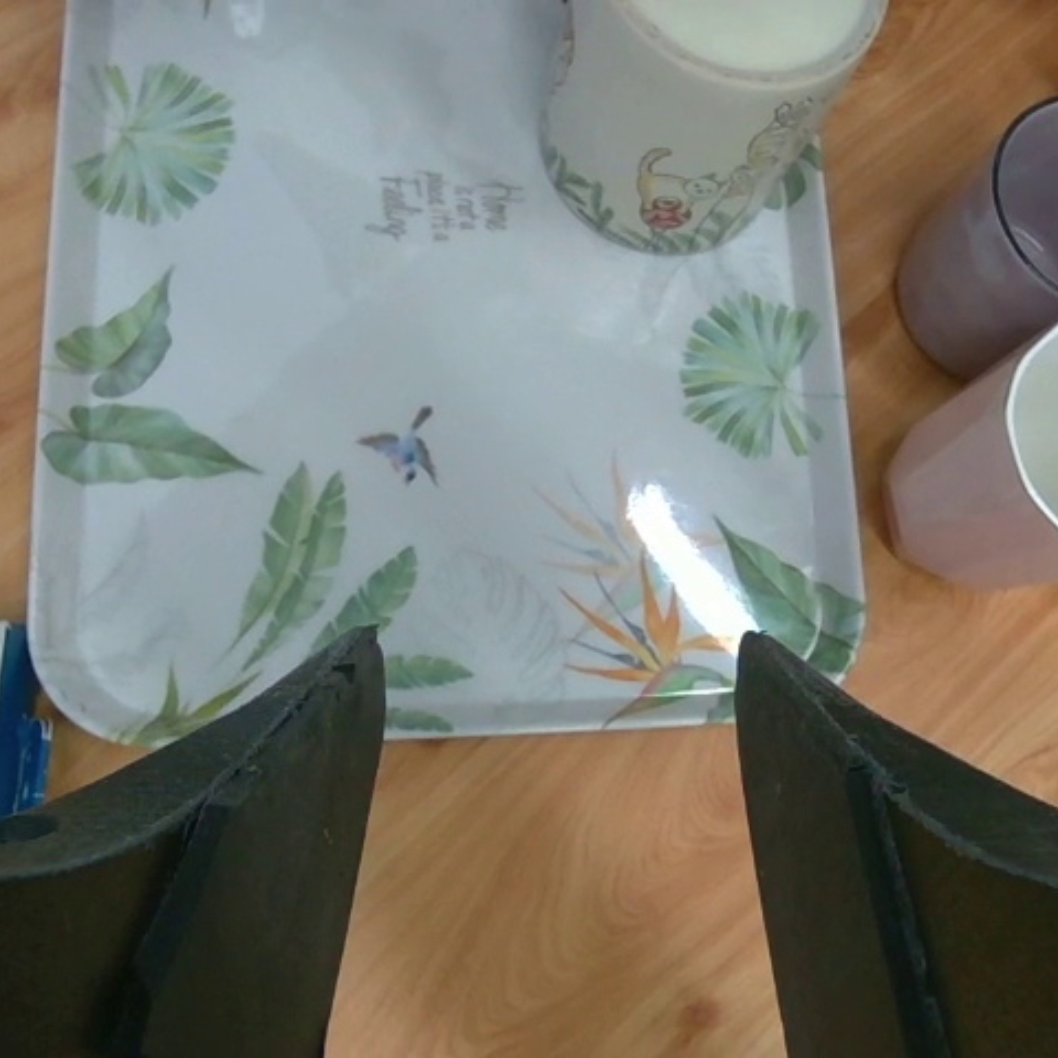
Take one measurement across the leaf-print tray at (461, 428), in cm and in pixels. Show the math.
Physical span ≈ 30.7 cm
Edge pixels: (45, 372), (840, 372)
Apparent span = 840 - 45 = 795 px
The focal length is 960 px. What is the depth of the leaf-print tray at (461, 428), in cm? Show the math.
Depth = focal length · physical span / apparent span = 960 · 30.7 / 795 = 37.1 cm
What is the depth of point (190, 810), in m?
0.079
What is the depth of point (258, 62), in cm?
39.3
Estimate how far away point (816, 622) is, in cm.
38.2
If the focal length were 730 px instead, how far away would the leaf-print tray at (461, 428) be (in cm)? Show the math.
Depth = focal length · physical span / apparent span = 730 · 30.7 / 795 = 28.2 cm
